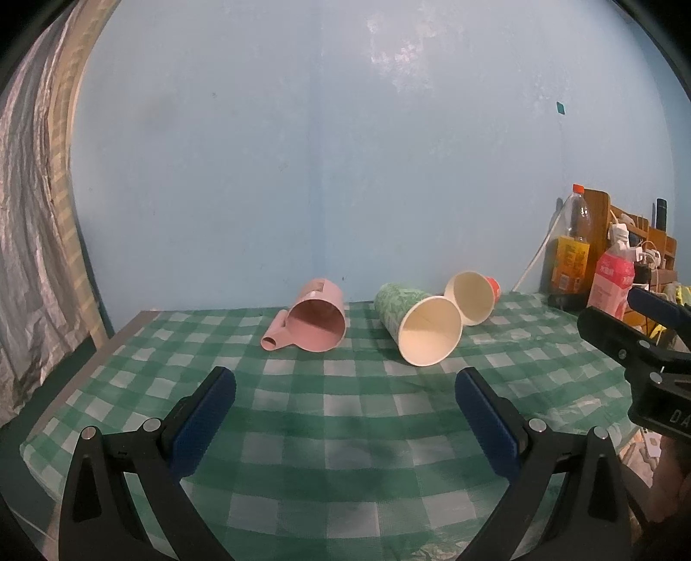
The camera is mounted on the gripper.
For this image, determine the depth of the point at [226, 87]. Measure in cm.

31.3

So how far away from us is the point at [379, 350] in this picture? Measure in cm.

32.8

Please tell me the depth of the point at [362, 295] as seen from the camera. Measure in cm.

46.6

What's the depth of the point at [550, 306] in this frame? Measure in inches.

16.7

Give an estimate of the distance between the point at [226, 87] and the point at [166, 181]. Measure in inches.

7.5

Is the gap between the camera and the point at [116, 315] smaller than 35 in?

Yes

